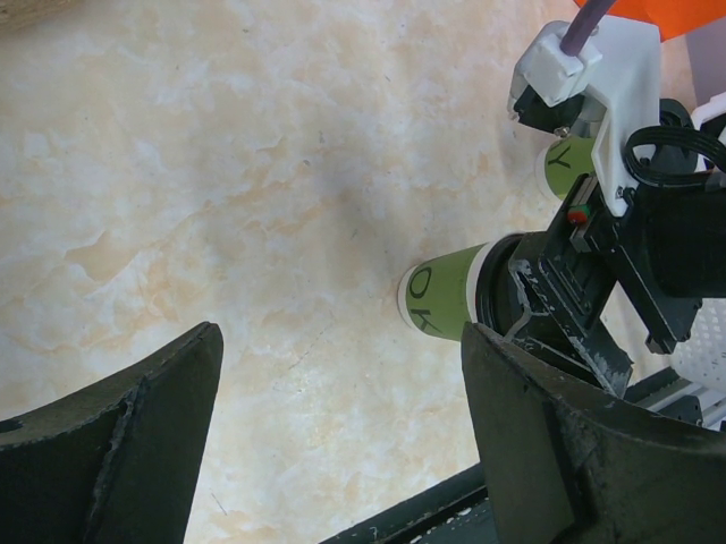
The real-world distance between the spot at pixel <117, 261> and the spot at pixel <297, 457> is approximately 7.6 inches.
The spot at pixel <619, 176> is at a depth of 8.4 inches.
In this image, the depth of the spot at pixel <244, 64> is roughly 14.5 inches.
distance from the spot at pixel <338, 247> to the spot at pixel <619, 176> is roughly 9.0 inches
